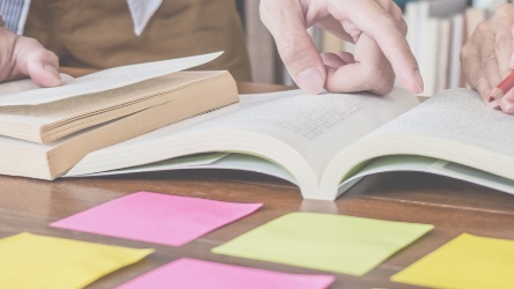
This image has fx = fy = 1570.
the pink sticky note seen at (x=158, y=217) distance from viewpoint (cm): 78.5
